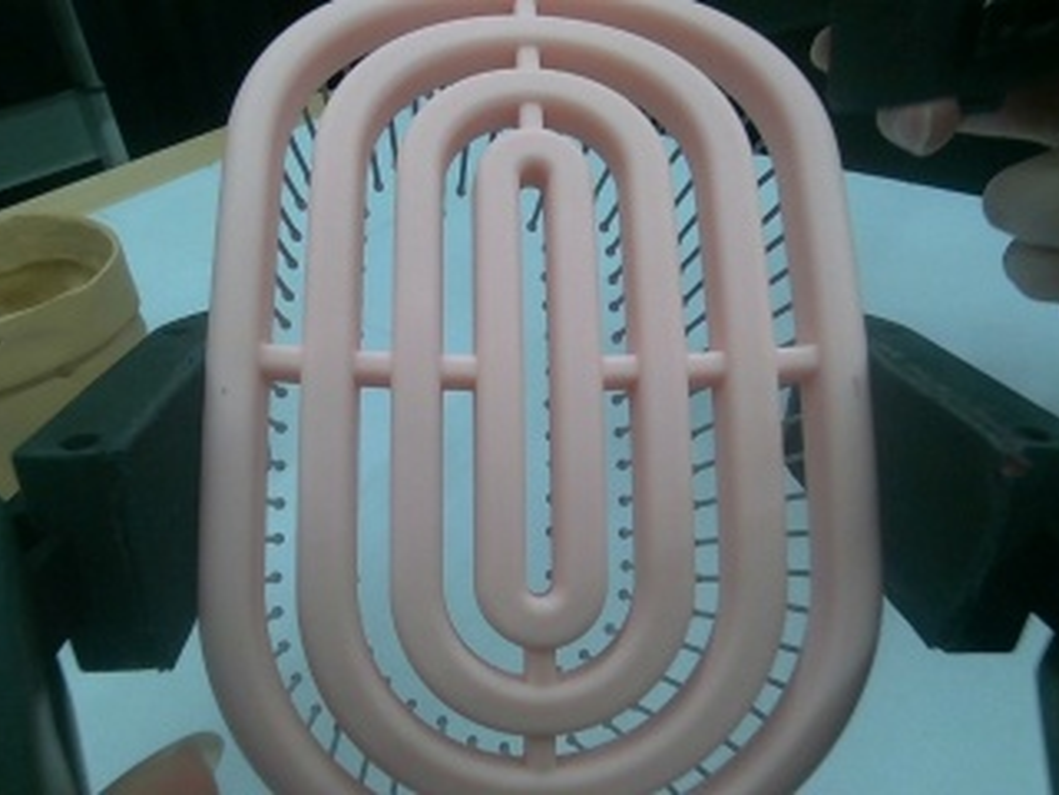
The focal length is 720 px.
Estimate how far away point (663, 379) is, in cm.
7.7
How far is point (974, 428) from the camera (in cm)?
7.1
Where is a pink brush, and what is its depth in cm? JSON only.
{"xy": [428, 667], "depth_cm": 7.6}
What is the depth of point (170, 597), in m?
0.076
